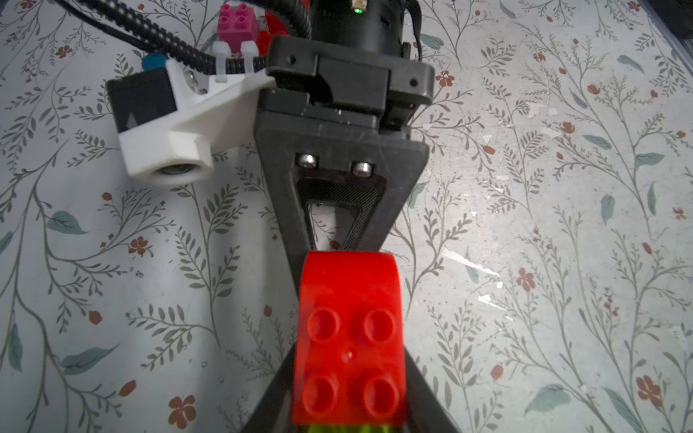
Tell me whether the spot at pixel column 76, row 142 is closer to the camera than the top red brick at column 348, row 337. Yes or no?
No
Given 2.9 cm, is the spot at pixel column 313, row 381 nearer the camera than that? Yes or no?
No
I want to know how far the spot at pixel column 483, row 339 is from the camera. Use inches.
6.2 in
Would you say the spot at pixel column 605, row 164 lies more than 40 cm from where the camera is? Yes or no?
No
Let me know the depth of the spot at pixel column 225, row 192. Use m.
0.191 m
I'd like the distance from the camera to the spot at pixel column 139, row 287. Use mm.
166 mm
